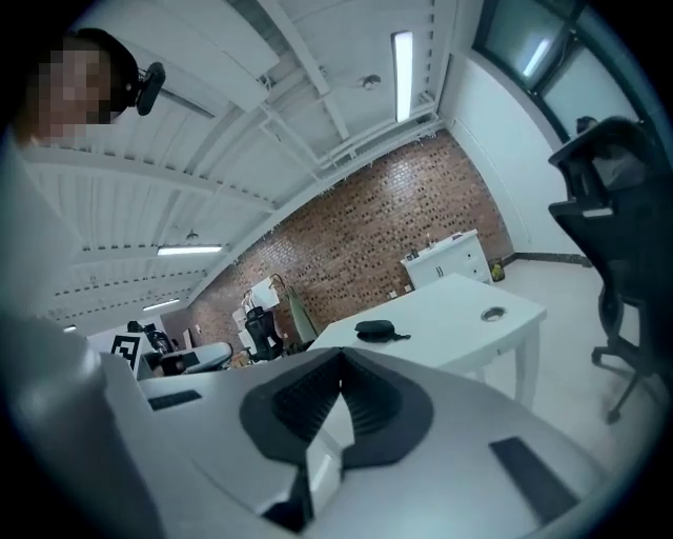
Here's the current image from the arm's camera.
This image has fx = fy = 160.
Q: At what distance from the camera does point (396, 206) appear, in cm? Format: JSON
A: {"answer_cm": 233.8}
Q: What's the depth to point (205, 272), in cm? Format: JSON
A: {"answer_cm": 405.1}
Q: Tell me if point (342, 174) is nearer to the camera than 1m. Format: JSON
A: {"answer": false}
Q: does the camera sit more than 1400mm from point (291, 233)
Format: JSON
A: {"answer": true}
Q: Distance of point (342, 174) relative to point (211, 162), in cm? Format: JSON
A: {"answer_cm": 196.5}
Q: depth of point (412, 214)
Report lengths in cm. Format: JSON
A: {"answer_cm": 227.7}
